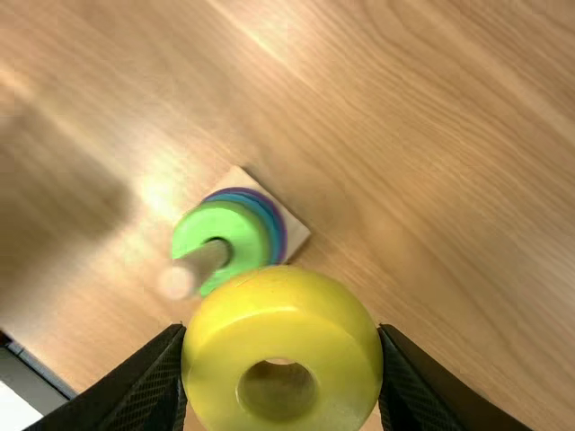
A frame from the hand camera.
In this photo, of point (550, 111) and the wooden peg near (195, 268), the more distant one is point (550, 111).
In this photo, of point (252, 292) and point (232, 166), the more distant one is point (232, 166).
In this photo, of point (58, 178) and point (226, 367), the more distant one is point (58, 178).
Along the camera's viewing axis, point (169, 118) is 30.0 centimetres out.
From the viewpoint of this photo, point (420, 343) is 30.8 centimetres away.
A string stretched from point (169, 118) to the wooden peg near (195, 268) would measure 21.1 centimetres.
